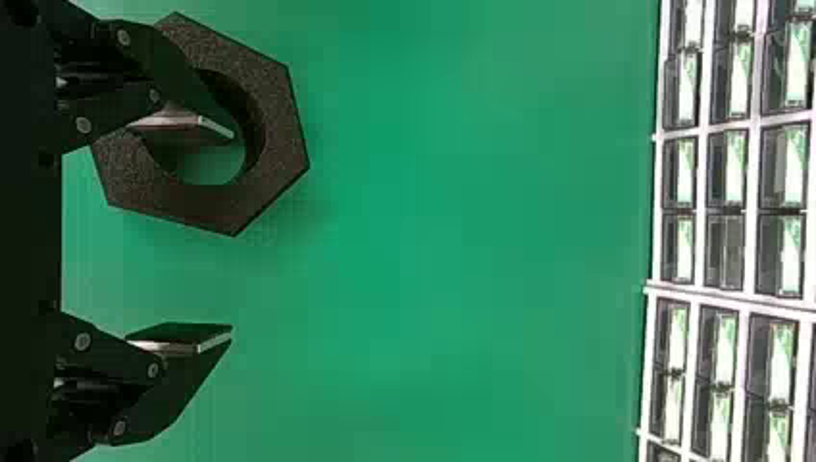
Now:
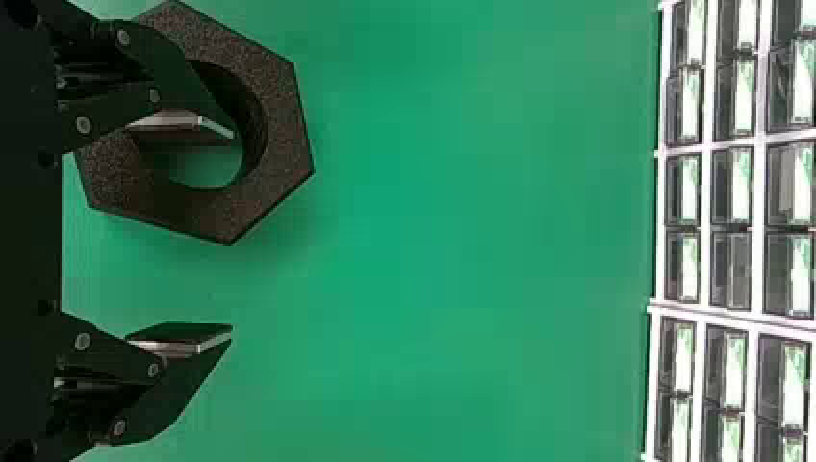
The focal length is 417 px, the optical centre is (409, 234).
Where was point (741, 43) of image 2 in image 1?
[738, 25]
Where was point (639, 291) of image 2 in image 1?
[635, 275]
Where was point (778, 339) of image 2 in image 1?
[767, 318]
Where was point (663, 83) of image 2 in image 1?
[661, 67]
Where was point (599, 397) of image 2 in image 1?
[594, 375]
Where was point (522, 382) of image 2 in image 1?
[518, 360]
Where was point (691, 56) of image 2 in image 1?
[689, 39]
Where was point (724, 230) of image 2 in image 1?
[719, 212]
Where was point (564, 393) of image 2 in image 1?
[560, 371]
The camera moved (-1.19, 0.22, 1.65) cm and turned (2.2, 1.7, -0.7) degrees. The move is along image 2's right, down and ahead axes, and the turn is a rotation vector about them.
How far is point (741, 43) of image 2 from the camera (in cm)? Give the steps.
Match in image 1: (738, 25)
Lens distortion: small
Corrected for the turn = (738, 25) rotated by (-2.2, -1.7, 0.7) degrees = (715, 53)
Parallax in x = 715 - 741 = -26 px
Pixels from centre = 715 - 409 = 306 px
Depth = (focal length * move right - pixels from centre * move ahead) / parallax = (417 * (-1.19) - 306 * 1.65) / (-26) = (-496.23 - 504.9) / (-26) = -1001.13 / (-26) = 38.5 cm
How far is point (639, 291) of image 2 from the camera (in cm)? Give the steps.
Match in image 1: (635, 275)
Lens distortion: small
Corrected for the turn = (635, 275) rotated by (-2.2, -1.7, 0.7) degrees = (620, 293)
Parallax in x = 620 - 639 = -19 px
Pixels from centre = 620 - 409 = 211 px
Depth = (focal length * move right - pixels from centre * move ahead) / parallax = (417 * (-1.19) - 211 * 1.65) / (-19) = (-496.23 - 348.15) / (-19) = -844.38 / (-19) = 44.4 cm
